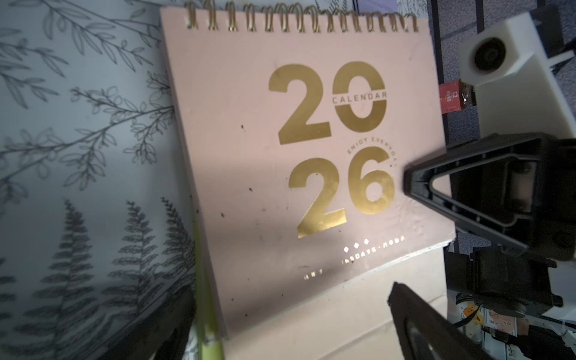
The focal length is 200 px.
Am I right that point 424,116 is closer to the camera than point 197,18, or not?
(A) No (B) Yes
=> A
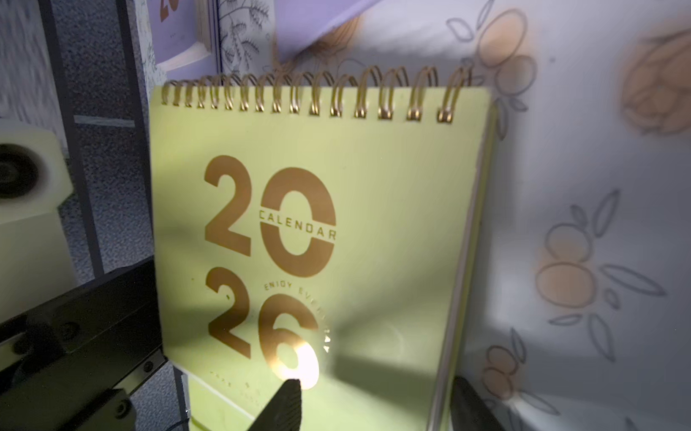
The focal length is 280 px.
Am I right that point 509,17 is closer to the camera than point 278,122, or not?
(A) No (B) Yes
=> B
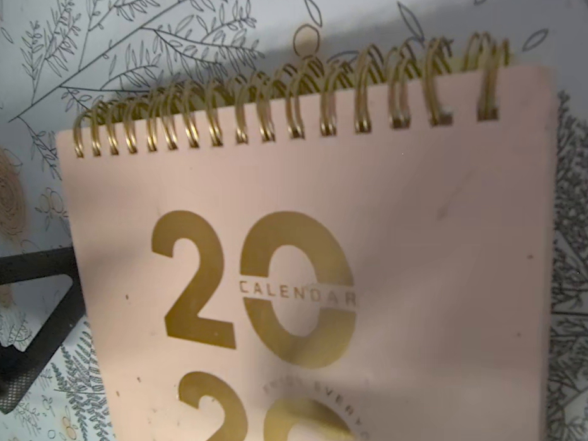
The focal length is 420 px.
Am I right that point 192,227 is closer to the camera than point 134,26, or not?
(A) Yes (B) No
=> A
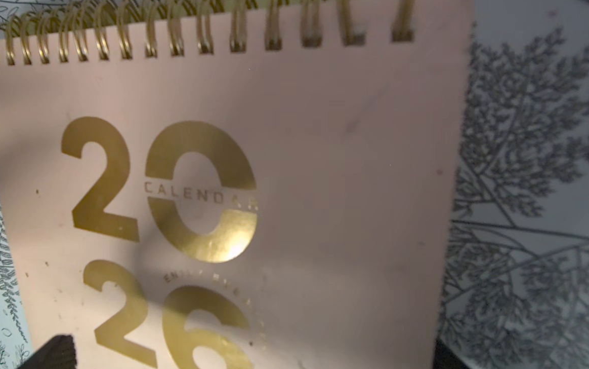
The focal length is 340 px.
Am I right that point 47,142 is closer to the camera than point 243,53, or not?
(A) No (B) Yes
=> A
